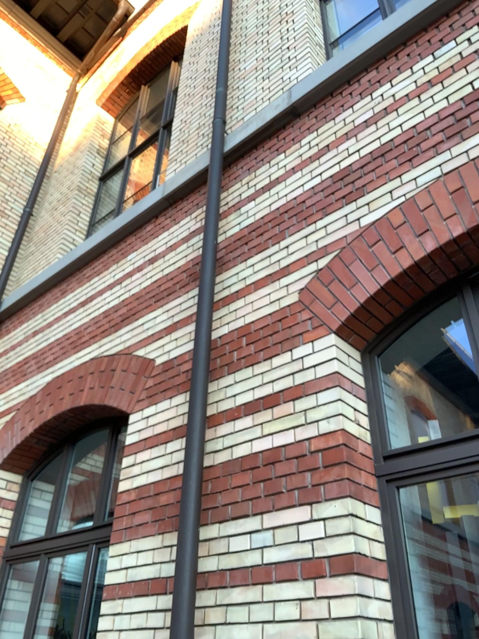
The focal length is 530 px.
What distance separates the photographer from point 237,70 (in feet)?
14.7

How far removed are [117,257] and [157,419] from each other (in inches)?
75.4

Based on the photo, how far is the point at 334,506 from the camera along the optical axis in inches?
85.4

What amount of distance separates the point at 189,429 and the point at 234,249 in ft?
3.81

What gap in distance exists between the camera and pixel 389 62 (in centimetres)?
325

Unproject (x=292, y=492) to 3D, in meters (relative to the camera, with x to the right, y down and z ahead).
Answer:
(0.23, 0.77, 2.32)

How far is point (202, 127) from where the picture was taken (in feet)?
15.8

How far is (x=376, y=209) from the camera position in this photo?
2.74m

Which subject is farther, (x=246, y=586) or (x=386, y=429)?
(x=386, y=429)

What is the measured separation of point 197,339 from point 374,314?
3.55ft

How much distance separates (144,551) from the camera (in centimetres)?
275

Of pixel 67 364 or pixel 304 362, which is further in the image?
pixel 67 364

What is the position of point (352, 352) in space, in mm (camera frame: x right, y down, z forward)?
(556, 191, 2623)

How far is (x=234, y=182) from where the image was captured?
3.77 metres

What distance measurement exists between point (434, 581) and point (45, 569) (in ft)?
10.9

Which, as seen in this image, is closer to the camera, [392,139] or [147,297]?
[392,139]

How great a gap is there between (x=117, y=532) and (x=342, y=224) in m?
2.09

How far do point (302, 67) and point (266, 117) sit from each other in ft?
2.12

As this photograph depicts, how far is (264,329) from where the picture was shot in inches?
115

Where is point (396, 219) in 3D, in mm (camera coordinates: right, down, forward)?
(775, -457, 2619)

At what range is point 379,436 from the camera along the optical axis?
94.9 inches

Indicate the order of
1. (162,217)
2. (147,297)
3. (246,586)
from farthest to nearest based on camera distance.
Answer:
(162,217)
(147,297)
(246,586)

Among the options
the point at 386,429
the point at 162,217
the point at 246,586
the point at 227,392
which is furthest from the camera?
the point at 162,217
